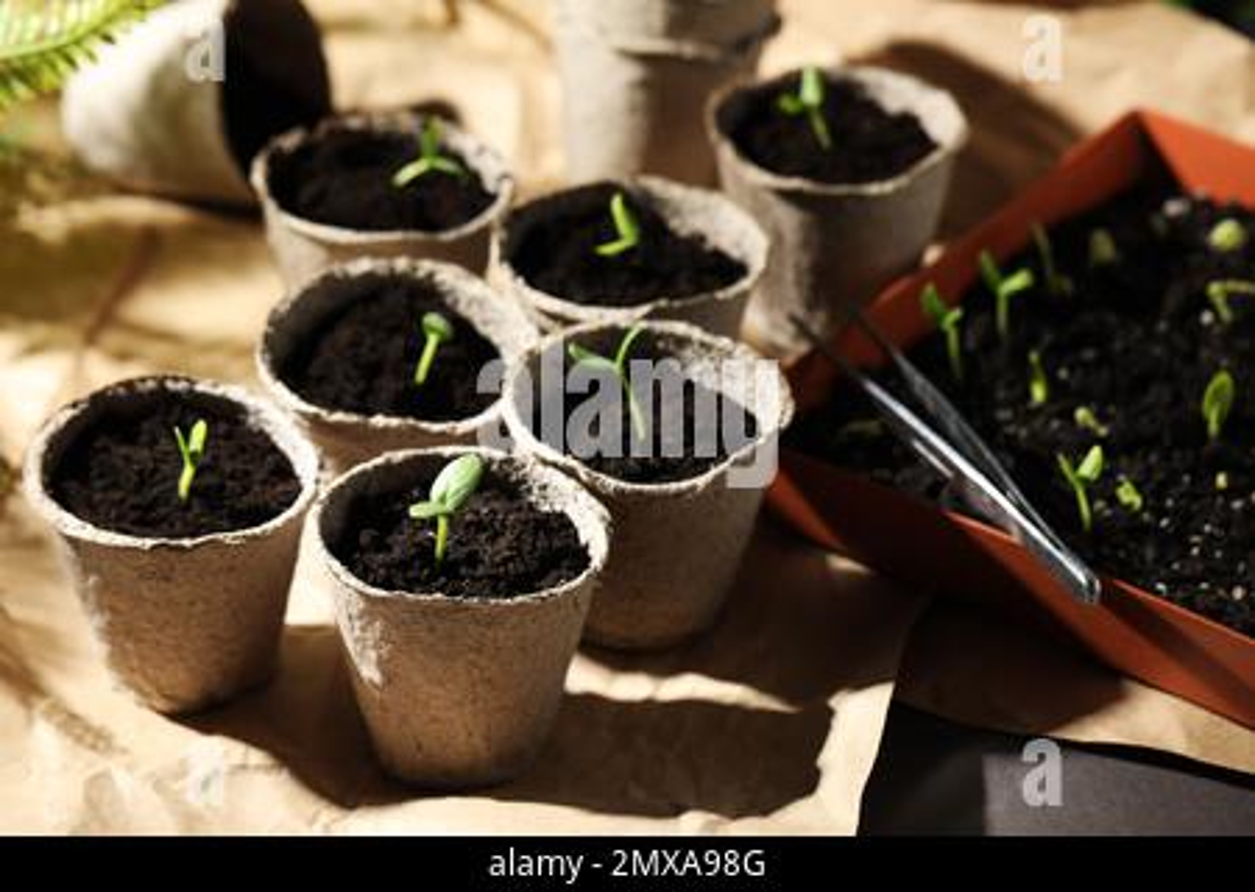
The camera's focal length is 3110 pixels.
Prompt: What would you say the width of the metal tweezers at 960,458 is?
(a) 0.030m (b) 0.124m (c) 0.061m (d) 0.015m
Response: d

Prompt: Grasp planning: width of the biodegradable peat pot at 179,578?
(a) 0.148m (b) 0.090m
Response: b

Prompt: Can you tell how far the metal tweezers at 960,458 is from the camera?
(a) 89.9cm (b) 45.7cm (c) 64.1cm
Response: a

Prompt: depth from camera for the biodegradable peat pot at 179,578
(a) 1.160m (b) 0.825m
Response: b

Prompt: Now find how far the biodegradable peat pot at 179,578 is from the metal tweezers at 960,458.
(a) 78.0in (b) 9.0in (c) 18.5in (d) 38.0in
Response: b

